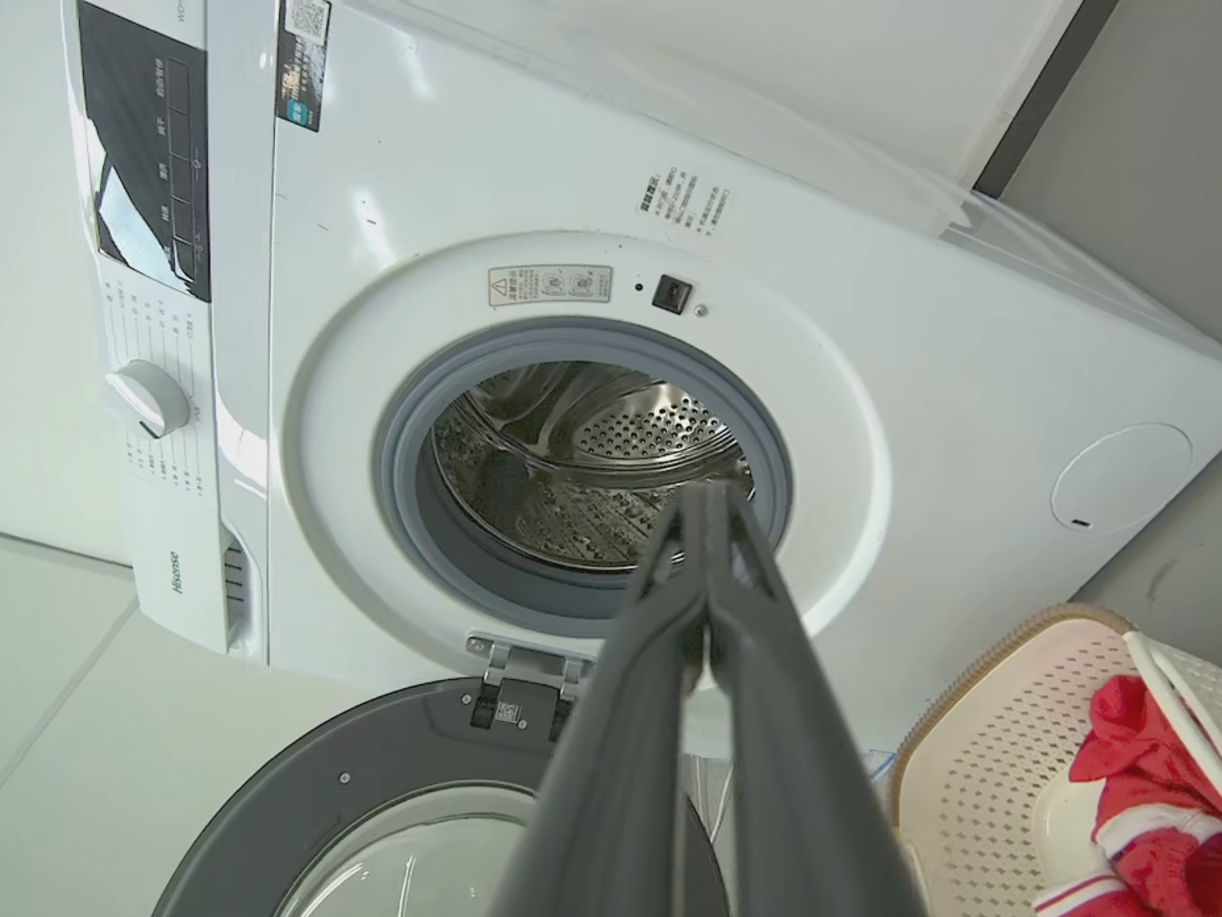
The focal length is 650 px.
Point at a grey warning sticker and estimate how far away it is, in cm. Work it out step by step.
Position in the image: (517, 284)
Endpoints: (487, 286), (610, 282)
Apparent size = sqrt((610 - 487)**2 + (286 - 282)**2) = 123 px
True size ~ 8.2 cm
Distance from the camera = focal length * true size / apparent size = 650 * 8.2 / 123 = 43.3 cm
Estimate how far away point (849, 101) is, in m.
0.884
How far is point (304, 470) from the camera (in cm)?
51.4
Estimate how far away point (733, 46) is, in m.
0.841
